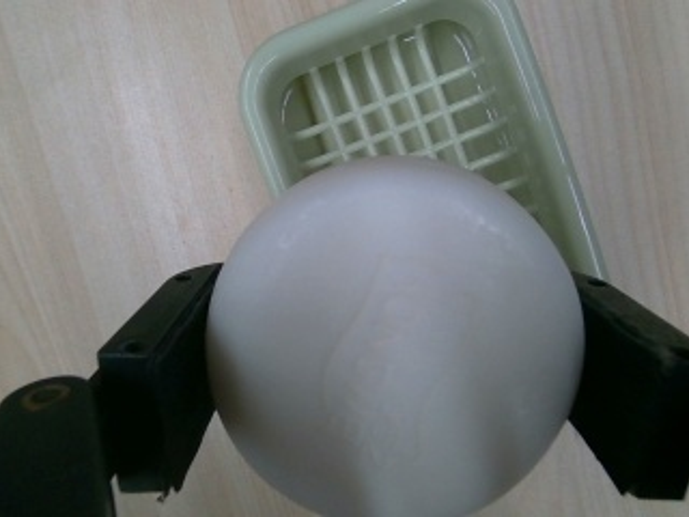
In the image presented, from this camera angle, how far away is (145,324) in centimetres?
7.2

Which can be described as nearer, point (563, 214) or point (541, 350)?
point (541, 350)

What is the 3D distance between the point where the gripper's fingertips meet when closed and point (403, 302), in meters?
0.04

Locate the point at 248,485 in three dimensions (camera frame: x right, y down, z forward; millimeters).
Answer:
(-38, 90, 184)

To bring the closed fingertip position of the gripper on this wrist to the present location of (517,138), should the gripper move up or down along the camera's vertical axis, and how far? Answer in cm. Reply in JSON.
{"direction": "up", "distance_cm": 4.3}

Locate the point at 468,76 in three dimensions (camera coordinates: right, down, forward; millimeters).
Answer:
(40, -59, 151)

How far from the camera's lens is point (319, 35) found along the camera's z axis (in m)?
0.13

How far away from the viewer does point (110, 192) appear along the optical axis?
0.17m

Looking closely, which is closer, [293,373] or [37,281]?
[293,373]

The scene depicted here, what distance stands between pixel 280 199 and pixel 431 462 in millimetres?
46

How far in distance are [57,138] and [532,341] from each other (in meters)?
0.18

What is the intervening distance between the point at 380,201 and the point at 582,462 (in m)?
0.17

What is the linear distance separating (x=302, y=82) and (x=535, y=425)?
0.13 metres

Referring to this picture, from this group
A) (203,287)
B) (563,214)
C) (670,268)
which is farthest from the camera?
(670,268)

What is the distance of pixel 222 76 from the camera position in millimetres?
169

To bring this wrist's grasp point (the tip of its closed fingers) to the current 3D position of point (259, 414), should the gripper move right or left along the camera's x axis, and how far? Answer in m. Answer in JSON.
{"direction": "left", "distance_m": 0.020}

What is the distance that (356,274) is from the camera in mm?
68

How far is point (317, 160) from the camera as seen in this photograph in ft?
0.51

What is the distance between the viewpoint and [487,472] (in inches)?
2.85

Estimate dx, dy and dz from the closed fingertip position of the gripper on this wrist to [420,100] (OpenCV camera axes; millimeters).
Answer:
(18, -58, 41)

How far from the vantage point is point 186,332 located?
7.3cm

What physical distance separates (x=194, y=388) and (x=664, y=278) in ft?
0.56

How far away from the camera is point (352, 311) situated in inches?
2.70

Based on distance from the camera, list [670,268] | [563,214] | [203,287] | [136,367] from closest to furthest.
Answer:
1. [136,367]
2. [203,287]
3. [563,214]
4. [670,268]

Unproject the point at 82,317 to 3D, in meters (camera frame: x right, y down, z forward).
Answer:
(-0.101, 0.023, 0.178)
